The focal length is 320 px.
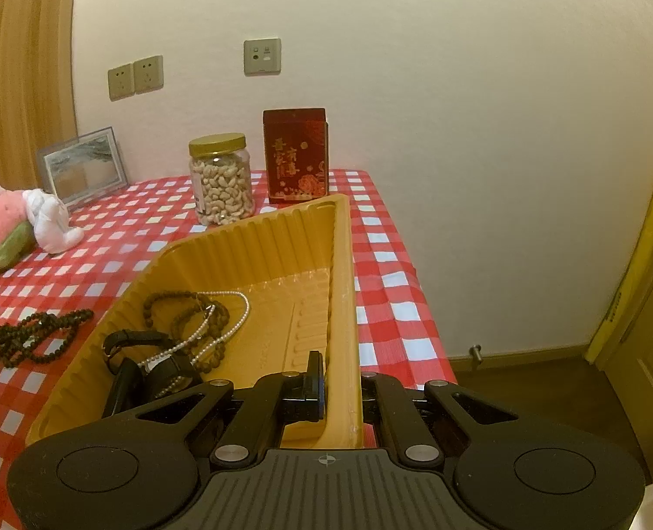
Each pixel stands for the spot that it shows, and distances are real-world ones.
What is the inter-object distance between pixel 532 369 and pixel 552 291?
1.325ft

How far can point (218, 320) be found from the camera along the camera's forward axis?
0.27m

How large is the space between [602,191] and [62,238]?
143.1 centimetres

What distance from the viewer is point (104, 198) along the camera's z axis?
664mm

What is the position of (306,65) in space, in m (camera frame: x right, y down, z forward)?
(-0.045, -0.455, 0.640)

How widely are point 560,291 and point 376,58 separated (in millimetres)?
1007

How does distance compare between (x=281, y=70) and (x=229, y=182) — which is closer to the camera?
(x=229, y=182)

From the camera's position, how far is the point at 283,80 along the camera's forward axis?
657mm

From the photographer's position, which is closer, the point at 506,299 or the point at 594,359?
the point at 506,299

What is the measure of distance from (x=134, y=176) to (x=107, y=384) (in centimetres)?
76.6

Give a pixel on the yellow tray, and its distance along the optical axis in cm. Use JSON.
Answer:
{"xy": [258, 231], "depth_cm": 30.7}

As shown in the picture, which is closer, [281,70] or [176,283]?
[176,283]

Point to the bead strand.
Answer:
[36,333]

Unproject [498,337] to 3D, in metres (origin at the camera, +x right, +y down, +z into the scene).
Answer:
(0.655, 0.271, 1.090)

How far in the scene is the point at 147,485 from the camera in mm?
41

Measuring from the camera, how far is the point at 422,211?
32.78 inches

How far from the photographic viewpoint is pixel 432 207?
82.7cm

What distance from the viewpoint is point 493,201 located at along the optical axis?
0.81 m

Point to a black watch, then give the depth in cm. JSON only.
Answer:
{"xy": [132, 340], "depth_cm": 18.6}

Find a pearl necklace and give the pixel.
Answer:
[230, 329]

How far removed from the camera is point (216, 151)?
1.457ft
